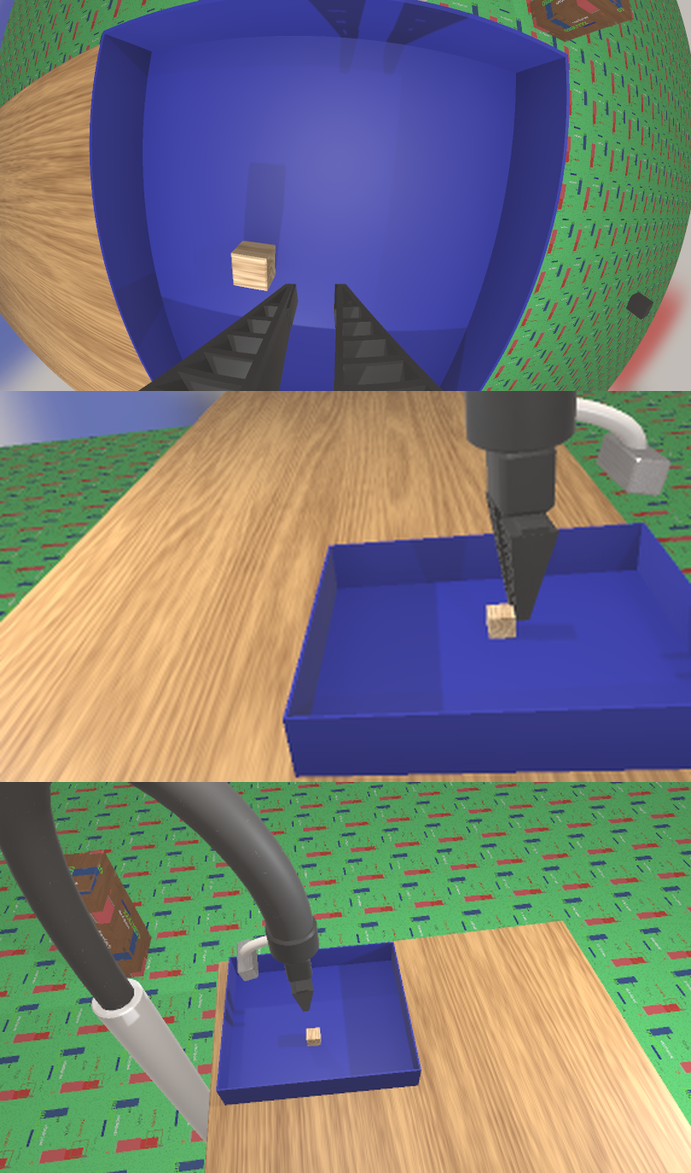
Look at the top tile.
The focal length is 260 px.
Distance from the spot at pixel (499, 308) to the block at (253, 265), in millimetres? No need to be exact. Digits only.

158

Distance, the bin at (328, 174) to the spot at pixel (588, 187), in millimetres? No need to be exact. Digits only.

1656

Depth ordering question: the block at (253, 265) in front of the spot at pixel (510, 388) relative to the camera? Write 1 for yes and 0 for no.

1

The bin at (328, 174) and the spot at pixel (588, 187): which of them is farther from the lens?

spot at pixel (588, 187)

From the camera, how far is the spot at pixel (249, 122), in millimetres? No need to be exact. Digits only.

143

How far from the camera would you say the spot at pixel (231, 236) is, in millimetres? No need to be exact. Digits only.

158

